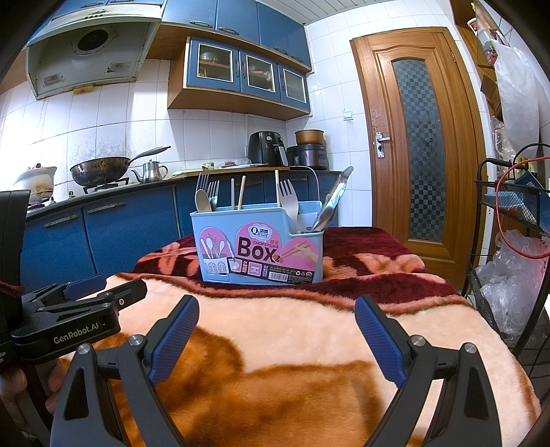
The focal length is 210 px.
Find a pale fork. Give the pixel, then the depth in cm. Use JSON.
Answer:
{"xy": [287, 197], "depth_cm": 31.9}

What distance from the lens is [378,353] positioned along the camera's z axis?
7.7 centimetres

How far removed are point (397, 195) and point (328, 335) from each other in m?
1.34

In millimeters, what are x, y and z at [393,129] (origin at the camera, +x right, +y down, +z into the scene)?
(770, -716, 1094)

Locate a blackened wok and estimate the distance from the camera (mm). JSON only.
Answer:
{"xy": [100, 169], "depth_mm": 607}

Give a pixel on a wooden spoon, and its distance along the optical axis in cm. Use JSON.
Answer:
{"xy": [203, 201], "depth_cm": 32.9}

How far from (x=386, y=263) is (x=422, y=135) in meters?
1.23

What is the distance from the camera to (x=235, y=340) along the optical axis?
0.598 ft

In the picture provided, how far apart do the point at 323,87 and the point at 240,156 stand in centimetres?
93.0

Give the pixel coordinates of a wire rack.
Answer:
(512, 206)

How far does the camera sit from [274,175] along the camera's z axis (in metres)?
1.10

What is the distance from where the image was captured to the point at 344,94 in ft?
4.27

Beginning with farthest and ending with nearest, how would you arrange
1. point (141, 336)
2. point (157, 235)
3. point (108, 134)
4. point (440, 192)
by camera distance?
point (440, 192) > point (108, 134) > point (157, 235) > point (141, 336)

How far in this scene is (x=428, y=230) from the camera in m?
1.14

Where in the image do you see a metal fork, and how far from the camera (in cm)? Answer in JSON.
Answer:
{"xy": [203, 181], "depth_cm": 33.1}

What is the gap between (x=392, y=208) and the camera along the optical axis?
4.124 ft

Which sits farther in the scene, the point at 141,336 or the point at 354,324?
the point at 354,324

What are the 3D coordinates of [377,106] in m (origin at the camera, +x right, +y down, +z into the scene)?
(0.691, -0.897, 1.096)

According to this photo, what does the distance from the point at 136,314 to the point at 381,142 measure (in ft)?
4.90

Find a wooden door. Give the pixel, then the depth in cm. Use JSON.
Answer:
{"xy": [417, 137], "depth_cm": 101.4}

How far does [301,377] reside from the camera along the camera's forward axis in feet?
0.44

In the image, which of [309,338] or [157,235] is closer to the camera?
[309,338]

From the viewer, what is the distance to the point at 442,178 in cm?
98.5
